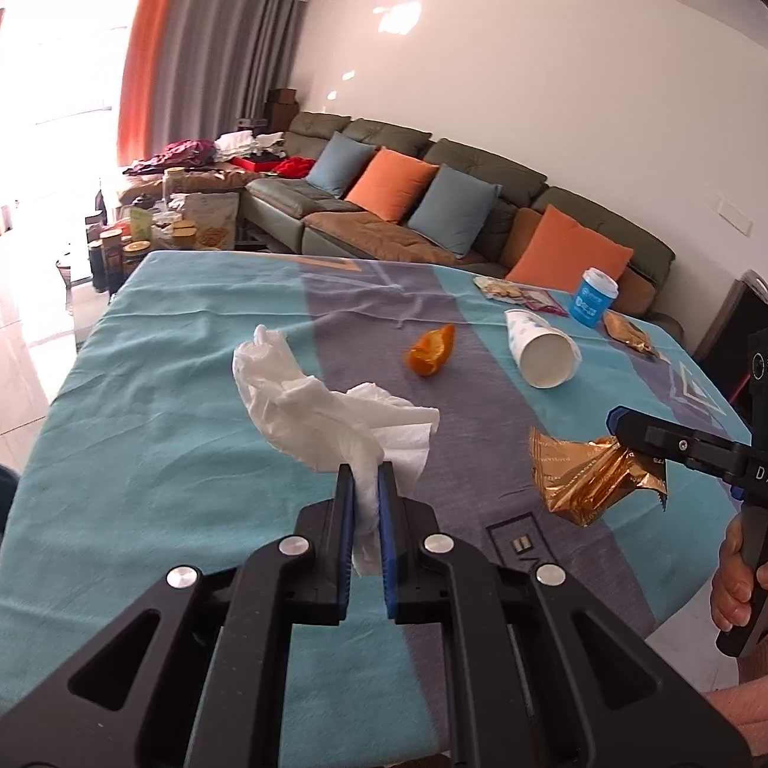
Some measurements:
Q1. Suppose the orange peel gets packed so it sits right over the blue lidded cup @ (x=593, y=297). In the photo, does the orange peel move left or right?
A1. Right

Q2. If this photo were mirrored by mistake, on which side of the blue lidded cup @ (x=593, y=297) would the crumpled white tissue appear, left or right?
A2. Right

Q3. In a depth map coloured red for near and blue for far, would the blue lidded cup @ (x=593, y=297) be bluer than the crumpled white tissue?
A3. Yes

Q4. From the camera's viewpoint, on which side of the crumpled white tissue is the tipped white paper cup @ (x=543, y=355) located: left or right?
A4. Right

Q5. To touch the crumpled white tissue, would the camera have to travel farther than the orange peel is from it?
A5. No

Q6. One statement says the tipped white paper cup @ (x=543, y=355) is right of the image centre; another says it is left. Which should be rejected, the first or the second?
A6. The second

